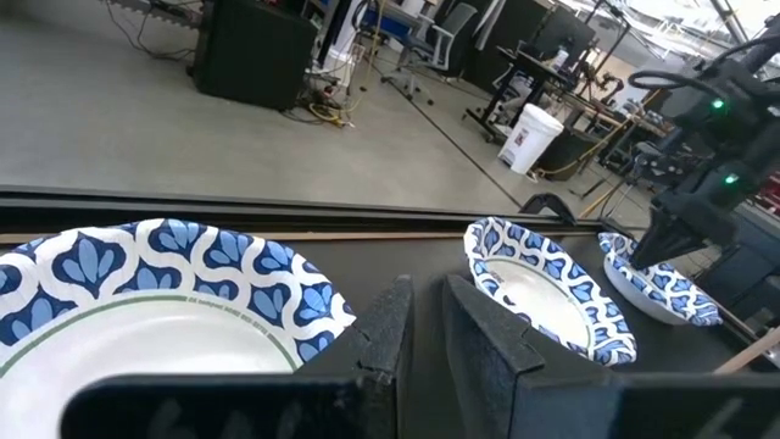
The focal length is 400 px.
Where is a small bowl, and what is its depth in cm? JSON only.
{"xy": [527, 273], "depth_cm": 44.5}
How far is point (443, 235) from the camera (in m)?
0.445
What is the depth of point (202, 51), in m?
2.010
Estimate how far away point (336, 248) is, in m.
0.346
